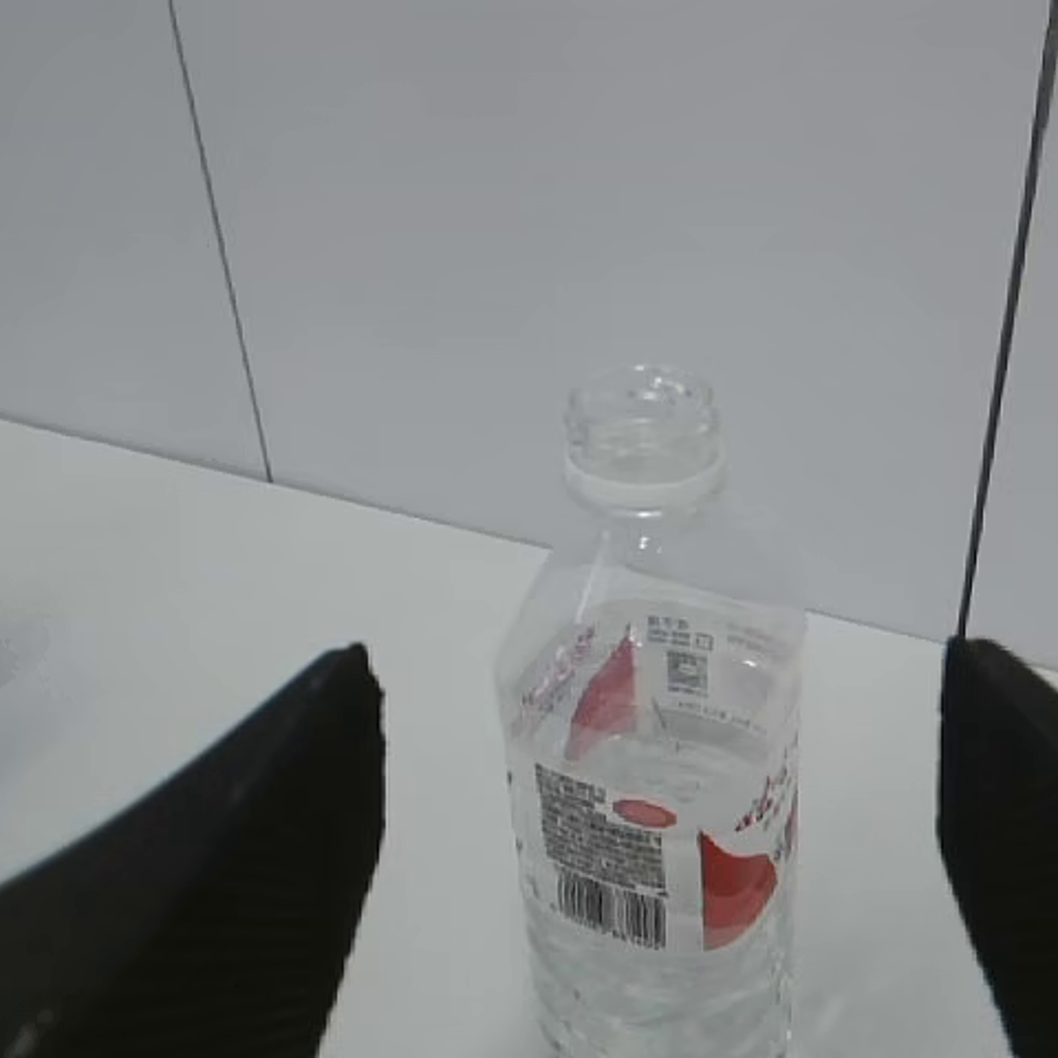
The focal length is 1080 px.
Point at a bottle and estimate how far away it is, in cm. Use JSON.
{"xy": [649, 666], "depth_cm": 22.0}
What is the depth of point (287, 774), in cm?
9.4
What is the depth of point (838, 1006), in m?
0.349
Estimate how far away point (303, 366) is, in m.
0.593
